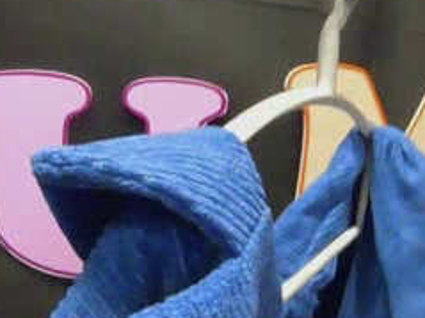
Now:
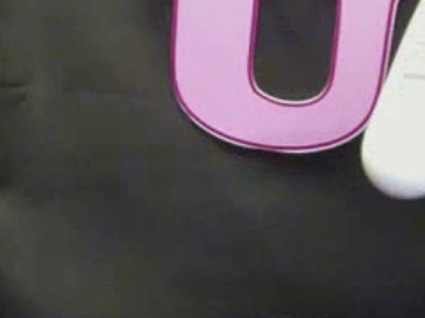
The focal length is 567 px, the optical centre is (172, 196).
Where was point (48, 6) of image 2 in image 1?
out of view
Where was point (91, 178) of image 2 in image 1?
out of view
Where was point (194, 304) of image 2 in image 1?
out of view
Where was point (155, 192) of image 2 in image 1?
out of view
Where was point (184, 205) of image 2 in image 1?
out of view
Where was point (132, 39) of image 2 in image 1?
out of view
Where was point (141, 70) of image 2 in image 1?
out of view
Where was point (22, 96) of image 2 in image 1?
out of view
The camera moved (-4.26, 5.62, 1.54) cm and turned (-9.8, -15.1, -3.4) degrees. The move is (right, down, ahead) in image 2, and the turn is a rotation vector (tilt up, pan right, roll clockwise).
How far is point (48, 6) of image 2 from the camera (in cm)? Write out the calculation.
Same point in image 1: out of view, so can't triangulate
Depth ≈ 62.5 cm
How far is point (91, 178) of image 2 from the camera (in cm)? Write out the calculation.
Same point in image 1: out of view, so can't triangulate
Depth ≈ 68.5 cm
